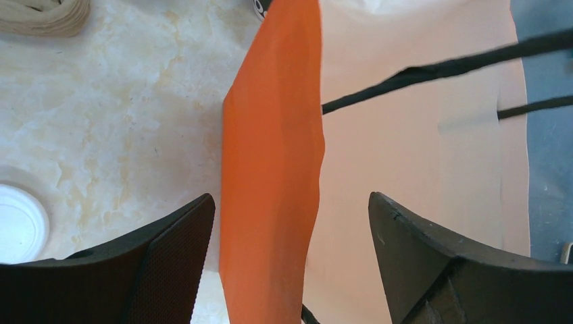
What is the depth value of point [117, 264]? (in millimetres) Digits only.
68
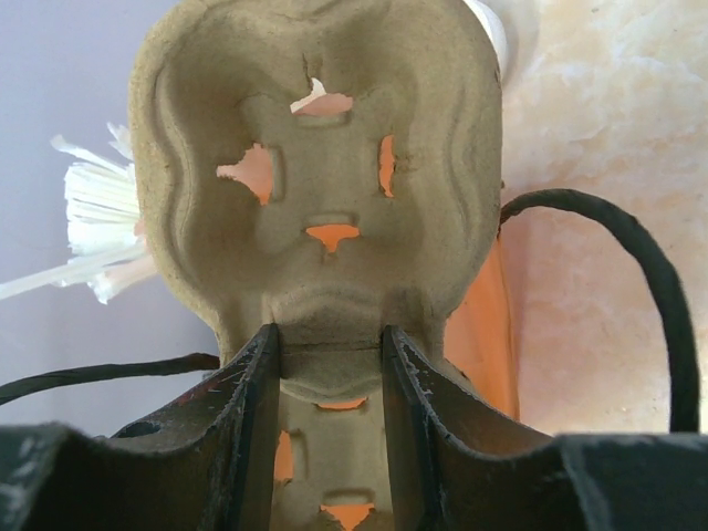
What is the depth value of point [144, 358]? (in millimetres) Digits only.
657
